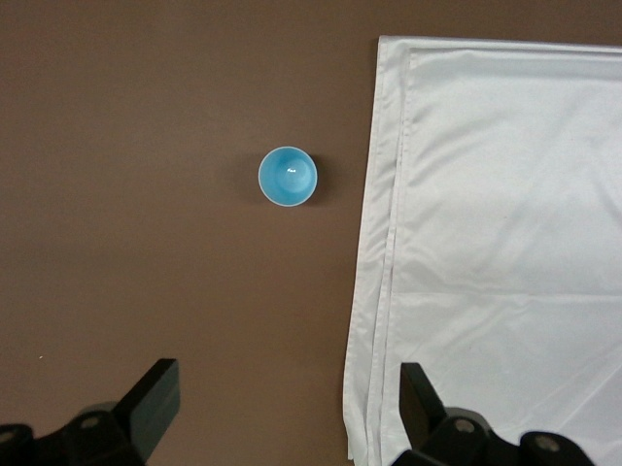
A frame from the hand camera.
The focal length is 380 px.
The hand-frame displacement from the fingertips to the blue cup is 2.8 cm to the left, 11.7 cm up and 41.2 cm forward.
